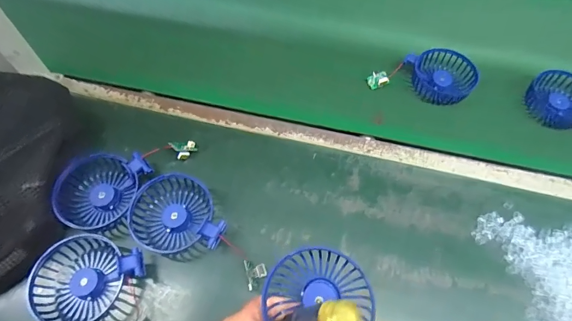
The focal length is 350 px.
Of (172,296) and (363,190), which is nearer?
(172,296)

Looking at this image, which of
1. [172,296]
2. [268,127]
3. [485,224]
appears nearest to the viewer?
[172,296]

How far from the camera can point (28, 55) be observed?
1.501 ft

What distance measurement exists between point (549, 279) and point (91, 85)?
0.617 metres

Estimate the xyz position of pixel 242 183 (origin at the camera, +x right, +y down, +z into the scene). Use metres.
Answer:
(-0.054, 0.028, 0.428)

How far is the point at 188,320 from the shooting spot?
35.8 cm

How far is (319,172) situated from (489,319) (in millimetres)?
237

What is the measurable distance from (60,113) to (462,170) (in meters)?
0.496

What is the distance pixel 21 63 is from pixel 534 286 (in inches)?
26.22

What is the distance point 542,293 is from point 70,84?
2.087 feet

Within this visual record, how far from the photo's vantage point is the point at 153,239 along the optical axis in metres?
0.392

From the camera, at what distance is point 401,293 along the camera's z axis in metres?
0.370

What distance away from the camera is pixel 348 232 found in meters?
0.404

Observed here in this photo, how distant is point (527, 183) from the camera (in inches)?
17.49

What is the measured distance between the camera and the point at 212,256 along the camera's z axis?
39.3 cm

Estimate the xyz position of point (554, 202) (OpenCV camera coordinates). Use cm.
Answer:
(32.4, 5.0, 41.9)

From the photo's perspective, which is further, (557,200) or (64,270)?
(557,200)

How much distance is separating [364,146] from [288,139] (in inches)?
3.94

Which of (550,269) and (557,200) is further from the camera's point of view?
(557,200)

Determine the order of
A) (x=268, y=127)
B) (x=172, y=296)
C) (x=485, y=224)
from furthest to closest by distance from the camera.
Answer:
1. (x=268, y=127)
2. (x=485, y=224)
3. (x=172, y=296)

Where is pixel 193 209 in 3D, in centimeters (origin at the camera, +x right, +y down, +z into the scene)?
(-10.8, 5.8, 40.5)

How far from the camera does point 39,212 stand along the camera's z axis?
1.210 ft

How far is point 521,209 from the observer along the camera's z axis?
41.3 cm
